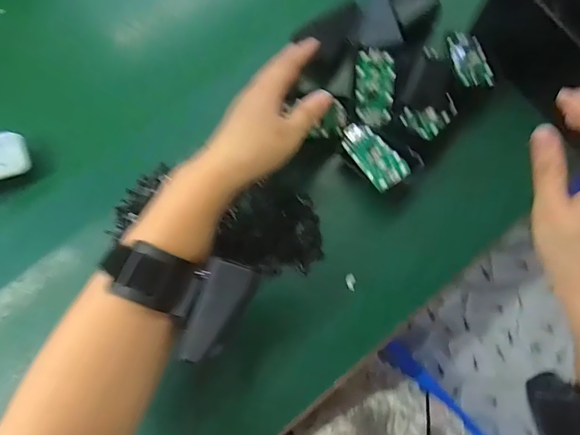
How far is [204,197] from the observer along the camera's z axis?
27.3cm

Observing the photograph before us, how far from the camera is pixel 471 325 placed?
580 millimetres

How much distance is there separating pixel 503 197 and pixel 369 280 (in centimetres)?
14.3

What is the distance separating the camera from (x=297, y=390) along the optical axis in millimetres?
344

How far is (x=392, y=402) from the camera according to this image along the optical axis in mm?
426

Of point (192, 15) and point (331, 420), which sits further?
point (192, 15)

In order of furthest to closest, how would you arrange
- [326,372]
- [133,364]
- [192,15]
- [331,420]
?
1. [192,15]
2. [331,420]
3. [326,372]
4. [133,364]

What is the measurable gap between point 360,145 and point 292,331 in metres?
0.173

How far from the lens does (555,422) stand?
27.5 centimetres

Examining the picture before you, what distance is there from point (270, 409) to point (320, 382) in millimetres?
47

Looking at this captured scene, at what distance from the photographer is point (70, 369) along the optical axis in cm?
24.5

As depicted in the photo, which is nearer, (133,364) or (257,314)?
(133,364)

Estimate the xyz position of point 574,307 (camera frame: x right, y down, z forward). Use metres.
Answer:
(0.193, 0.061, 0.263)

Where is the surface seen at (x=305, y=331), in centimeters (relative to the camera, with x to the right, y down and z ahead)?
(1.4, 9.9, 35.6)

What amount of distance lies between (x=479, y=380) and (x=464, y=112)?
0.404 meters

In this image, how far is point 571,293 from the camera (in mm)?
261

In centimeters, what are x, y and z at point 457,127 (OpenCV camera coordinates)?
(15.7, -8.4, 36.9)

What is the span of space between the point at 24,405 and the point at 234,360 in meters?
0.159

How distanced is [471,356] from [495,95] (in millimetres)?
386

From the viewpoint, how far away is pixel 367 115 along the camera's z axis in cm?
37.0

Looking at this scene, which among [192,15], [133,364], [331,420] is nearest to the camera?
[133,364]

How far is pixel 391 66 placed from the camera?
14.34 inches

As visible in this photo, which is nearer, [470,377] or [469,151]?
[469,151]
